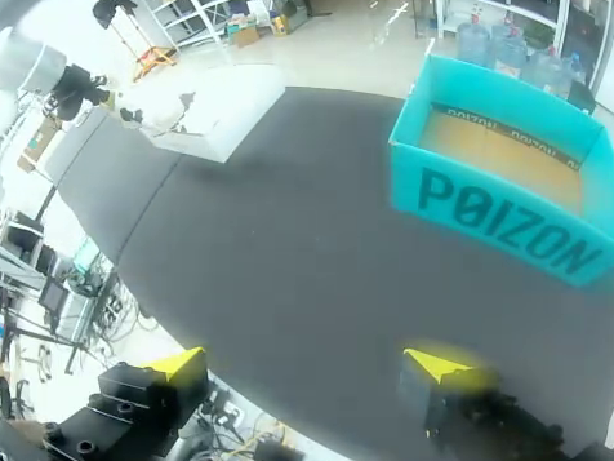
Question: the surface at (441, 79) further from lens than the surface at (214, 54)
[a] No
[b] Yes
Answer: a

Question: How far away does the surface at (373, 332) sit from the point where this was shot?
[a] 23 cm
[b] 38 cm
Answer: b

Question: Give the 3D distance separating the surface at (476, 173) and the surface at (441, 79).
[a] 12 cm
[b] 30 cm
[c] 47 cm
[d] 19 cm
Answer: b

